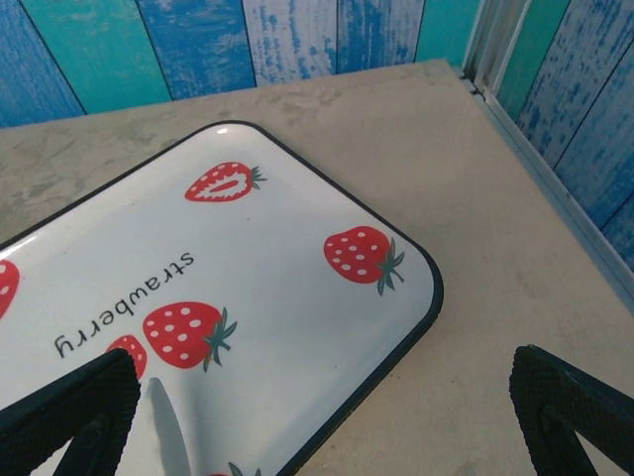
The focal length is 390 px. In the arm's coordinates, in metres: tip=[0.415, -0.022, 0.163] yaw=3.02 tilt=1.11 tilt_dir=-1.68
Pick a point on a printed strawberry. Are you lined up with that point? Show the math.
Printed strawberry: pixel (360, 253)
Going straight down, the gripper lands at: (331, 450)
Offset right in the picture ≈ 0.023 m
Offset up in the picture ≈ 0.132 m
Picture right, in the arm's axes = (cos(yaw), sin(yaw)) = (cos(3.02), sin(3.02)) = (-0.993, 0.121)
Picture up, in the arm's axes = (-sin(yaw), cos(yaw)) = (-0.121, -0.993)
Move = offset right · picture right + offset up · picture up = 0.023 · (-0.993, 0.121) + 0.132 · (-0.121, -0.993) = (-0.039, -0.128) m
New position = tip + move = (0.415, -0.022) + (-0.039, -0.128) = (0.376, -0.150) m
Length of the move = √((-0.039)² + (-0.128)²) = 0.134 m
Lined up (within 0.02 m)? 0.134 ≥ 0.02, so no
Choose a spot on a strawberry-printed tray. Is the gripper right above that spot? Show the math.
Strawberry-printed tray: pixel (254, 290)
Going straight down, the gripper lands at: (331, 450)
Offset right in the picture ≈ -0.055 m
Offset up in the picture ≈ 0.102 m
Picture right, in the arm's axes = (cos(yaw), sin(yaw)) = (cos(3.02), sin(3.02)) = (-0.993, 0.121)
Picture up, in the arm's axes = (-sin(yaw), cos(yaw)) = (-0.121, -0.993)
Move = offset right · picture right + offset up · picture up = -0.055 · (-0.993, 0.121) + 0.102 · (-0.121, -0.993) = (0.042, -0.108) m
New position = tip + move = (0.415, -0.022) + (0.042, -0.108) = (0.457, -0.130) m
Length of the move = √(0.042² + (-0.108)²) = 0.116 m
Lined up (within 0.02 m)? 0.116 ≥ 0.02, so no
